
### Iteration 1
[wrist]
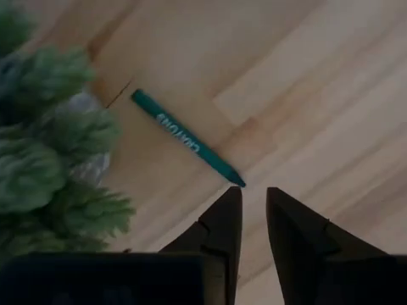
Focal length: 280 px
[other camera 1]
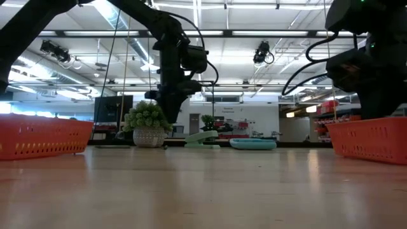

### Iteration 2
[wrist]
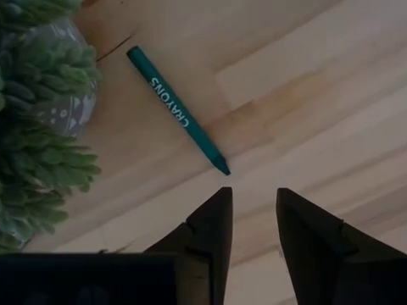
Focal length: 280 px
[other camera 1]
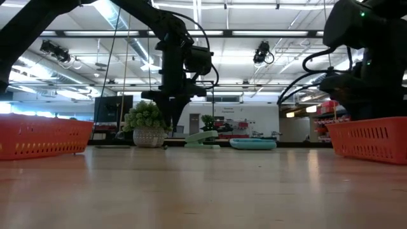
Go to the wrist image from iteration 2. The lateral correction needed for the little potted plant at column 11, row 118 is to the left.
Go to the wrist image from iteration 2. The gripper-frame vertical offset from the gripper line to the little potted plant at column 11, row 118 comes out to 4 centimetres up.
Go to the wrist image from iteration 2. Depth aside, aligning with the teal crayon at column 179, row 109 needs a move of 4 centimetres to the left and 3 centimetres up.
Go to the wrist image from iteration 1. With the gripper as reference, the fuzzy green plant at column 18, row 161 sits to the left.
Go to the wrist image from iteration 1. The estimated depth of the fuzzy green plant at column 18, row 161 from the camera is 7 centimetres.
